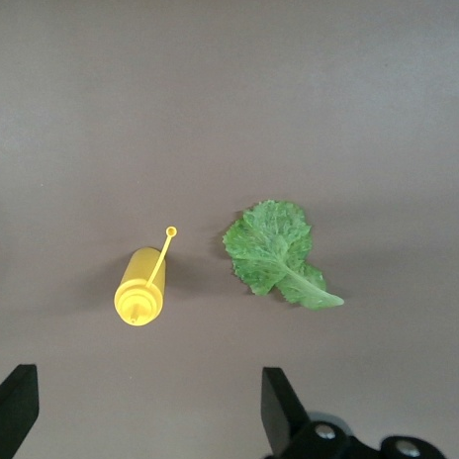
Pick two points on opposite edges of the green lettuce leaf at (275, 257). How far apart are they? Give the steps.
Physical size ≈ 13.7 cm
Opposite edges: (253, 206), (295, 301)
Apparent size = sqrt((295 - 253)^2 + (301 - 206)^2) = 104 px
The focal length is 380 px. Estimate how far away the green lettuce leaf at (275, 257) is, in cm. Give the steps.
Depth = focal length * physical size / apparent size = 380 * 13.7 / 104 = 50.1 cm
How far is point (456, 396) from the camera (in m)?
0.56
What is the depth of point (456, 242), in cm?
51.3
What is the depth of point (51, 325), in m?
0.53
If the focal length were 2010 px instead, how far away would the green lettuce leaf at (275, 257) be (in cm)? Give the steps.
Depth = focal length * physical size / apparent size = 2010 * 13.7 / 104 = 264.8 cm
